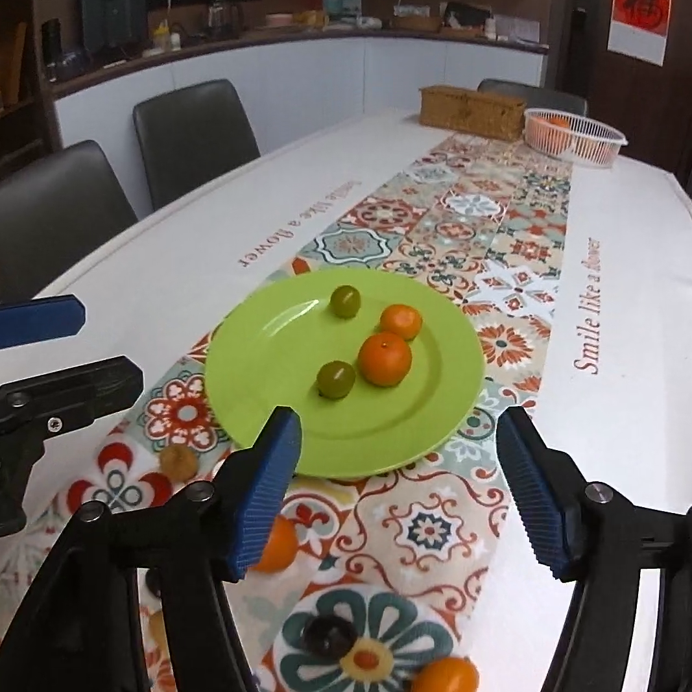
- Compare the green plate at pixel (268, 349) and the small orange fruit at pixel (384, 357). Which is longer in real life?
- The green plate.
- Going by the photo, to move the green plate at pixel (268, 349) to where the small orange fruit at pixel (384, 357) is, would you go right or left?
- Right.
